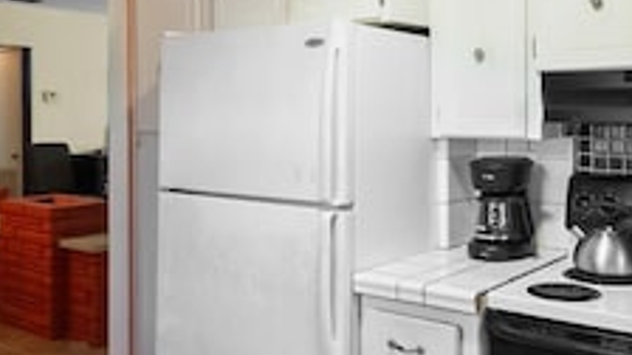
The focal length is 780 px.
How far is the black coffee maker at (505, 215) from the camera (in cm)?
251.2
